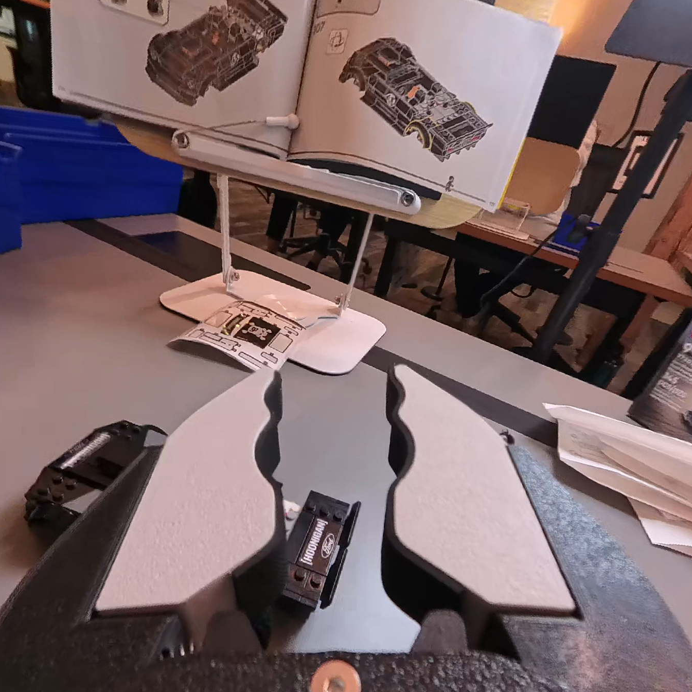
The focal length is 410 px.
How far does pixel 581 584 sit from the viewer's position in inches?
2.42

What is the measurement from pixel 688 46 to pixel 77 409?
0.576 metres

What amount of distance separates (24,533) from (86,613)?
192mm

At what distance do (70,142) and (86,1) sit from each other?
10.95 inches

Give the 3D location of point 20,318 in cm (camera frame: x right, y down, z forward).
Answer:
(-28.2, -2.0, 35.8)

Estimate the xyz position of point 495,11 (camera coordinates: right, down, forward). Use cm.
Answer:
(10.2, -22.6, 32.3)

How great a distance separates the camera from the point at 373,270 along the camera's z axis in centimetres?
322.9

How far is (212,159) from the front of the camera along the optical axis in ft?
1.202

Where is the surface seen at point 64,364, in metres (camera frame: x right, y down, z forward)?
(-0.219, 0.017, 0.316)

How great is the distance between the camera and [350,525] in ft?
0.671

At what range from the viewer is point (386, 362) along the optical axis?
1.460ft

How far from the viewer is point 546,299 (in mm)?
3651

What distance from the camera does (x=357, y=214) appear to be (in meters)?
2.106

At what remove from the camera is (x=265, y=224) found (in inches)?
145.03

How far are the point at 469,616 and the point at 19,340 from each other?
395mm

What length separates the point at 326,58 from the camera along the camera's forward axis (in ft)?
1.113
